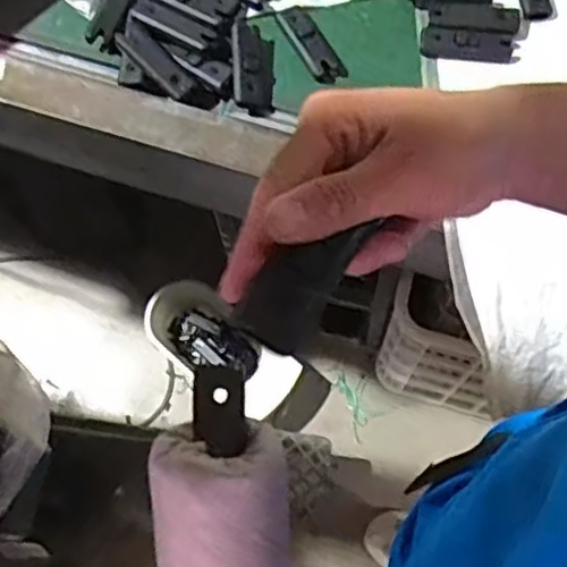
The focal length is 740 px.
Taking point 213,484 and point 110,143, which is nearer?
point 213,484

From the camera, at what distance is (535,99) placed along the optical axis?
0.994 ft

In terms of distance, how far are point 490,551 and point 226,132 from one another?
1.381 ft

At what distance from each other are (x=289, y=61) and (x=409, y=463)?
94.4cm

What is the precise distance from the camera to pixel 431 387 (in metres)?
1.318

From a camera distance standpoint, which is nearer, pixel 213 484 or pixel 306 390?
pixel 213 484

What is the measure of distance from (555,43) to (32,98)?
1.551 feet

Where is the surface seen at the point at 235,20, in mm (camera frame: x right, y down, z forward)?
(-43, -234, 659)

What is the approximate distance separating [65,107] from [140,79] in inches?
2.68

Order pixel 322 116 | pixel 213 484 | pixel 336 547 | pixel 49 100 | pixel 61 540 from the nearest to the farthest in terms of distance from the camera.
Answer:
1. pixel 213 484
2. pixel 322 116
3. pixel 49 100
4. pixel 61 540
5. pixel 336 547

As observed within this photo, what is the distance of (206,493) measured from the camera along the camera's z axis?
8.57 inches

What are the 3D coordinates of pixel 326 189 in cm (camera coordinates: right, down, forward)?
(1.5, -3.4, 26.5)

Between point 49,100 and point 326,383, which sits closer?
point 49,100

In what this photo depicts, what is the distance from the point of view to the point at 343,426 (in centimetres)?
138.6

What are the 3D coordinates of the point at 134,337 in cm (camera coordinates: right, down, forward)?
(-29.3, 10.6, 146.4)

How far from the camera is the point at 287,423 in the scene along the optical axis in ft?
4.652

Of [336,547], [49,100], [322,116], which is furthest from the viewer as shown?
[336,547]

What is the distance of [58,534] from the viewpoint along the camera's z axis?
1200 mm

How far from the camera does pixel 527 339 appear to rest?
586mm

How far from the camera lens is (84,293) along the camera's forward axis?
1.499 metres

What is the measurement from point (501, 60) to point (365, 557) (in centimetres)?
95.4

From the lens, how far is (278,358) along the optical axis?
1.308 m

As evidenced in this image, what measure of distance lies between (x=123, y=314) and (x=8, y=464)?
96.9 cm
